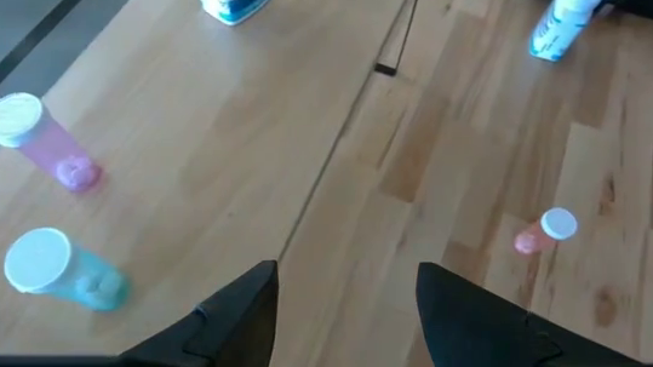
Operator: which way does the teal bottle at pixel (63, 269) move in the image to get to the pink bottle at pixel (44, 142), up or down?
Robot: Up
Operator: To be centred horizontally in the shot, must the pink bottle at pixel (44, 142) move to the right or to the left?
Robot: Right
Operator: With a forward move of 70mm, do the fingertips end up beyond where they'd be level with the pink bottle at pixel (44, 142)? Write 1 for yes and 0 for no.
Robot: 0
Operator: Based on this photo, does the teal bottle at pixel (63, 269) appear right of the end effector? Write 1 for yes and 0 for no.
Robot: 0
